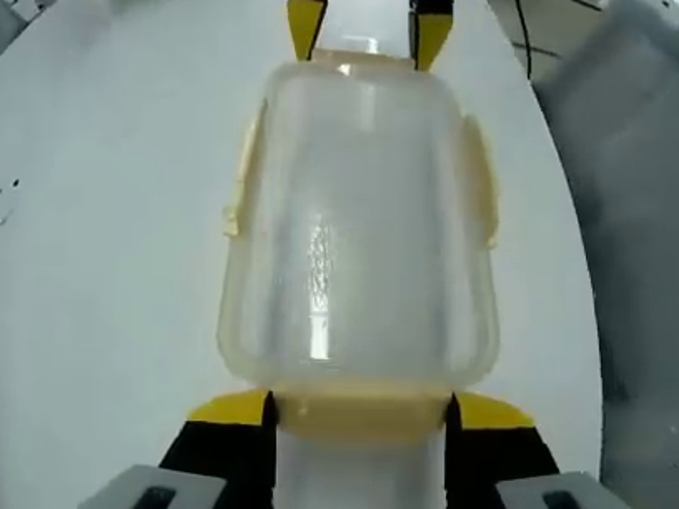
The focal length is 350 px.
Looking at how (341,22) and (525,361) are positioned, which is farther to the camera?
(341,22)

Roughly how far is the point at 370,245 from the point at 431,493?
0.153 meters

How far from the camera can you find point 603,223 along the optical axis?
0.256 m

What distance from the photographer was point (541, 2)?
1.932m

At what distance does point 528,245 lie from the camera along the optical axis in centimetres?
23.5

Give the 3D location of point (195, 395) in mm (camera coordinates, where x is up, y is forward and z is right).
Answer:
(-91, 199, -93)

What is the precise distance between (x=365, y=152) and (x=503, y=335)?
0.147 meters

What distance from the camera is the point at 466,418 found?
0.291ft

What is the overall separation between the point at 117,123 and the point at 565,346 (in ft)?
1.512

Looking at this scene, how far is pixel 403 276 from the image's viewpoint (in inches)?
6.81

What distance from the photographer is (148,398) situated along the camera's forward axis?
197 mm

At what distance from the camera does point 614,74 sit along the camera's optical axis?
0.742 feet

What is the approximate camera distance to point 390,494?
17.1 cm

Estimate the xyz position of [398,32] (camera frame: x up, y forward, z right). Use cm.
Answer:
(26.6, 35.8, 6.8)

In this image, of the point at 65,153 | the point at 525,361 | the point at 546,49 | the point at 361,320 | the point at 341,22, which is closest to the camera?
the point at 361,320

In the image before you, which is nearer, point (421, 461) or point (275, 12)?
point (421, 461)

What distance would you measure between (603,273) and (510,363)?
138 mm

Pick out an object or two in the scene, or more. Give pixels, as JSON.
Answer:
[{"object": "clear container", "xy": [358, 218]}]
